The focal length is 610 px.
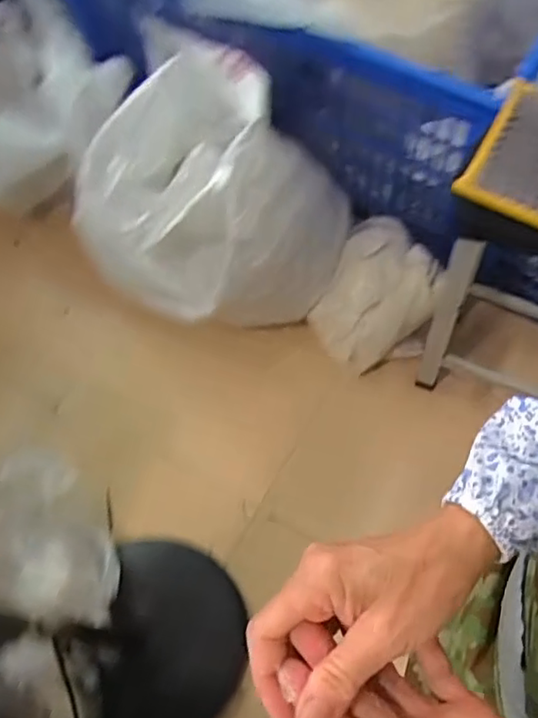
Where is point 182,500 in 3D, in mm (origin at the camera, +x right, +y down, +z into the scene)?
(-165, 290, 1227)

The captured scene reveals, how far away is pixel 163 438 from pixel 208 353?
0.20 meters

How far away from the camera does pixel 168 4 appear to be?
4.315 ft

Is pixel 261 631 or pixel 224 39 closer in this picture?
pixel 261 631

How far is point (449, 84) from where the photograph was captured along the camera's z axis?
3.422 feet

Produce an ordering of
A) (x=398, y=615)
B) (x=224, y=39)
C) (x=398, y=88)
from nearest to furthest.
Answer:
(x=398, y=615)
(x=398, y=88)
(x=224, y=39)

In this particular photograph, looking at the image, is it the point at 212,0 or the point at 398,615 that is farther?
the point at 212,0

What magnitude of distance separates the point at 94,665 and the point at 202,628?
198 millimetres

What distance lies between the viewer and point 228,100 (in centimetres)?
122.4

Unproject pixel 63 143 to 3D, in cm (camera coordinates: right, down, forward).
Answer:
(-40.6, -42.8, 139.7)

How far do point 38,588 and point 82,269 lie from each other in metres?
0.74

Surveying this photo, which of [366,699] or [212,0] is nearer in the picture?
[366,699]

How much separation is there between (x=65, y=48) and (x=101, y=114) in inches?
4.89

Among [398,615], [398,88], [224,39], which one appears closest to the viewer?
[398,615]

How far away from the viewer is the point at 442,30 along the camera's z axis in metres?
1.21

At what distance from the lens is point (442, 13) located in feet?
3.89

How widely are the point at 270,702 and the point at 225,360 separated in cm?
104.2

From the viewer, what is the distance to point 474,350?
1476 mm

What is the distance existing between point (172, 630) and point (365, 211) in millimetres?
959

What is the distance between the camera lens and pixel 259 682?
26.2cm

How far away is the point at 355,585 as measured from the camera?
262 millimetres

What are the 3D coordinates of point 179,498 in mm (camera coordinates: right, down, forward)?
(-171, 286, 1229)

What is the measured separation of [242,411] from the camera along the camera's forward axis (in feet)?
4.13
